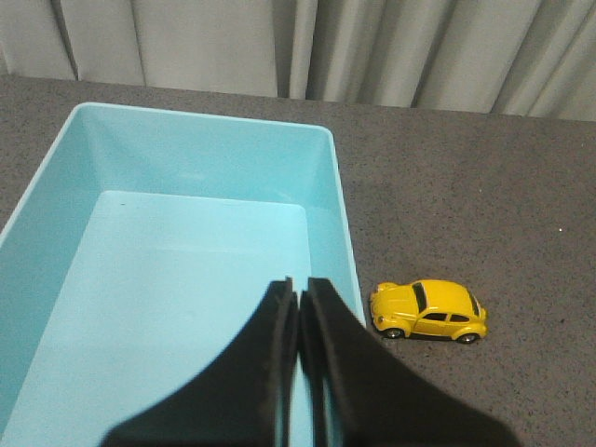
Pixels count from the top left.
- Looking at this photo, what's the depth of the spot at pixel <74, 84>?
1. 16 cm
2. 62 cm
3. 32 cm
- 2
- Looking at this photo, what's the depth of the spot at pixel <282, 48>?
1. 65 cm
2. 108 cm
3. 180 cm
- 1
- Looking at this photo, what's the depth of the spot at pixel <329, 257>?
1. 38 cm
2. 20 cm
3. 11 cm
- 1
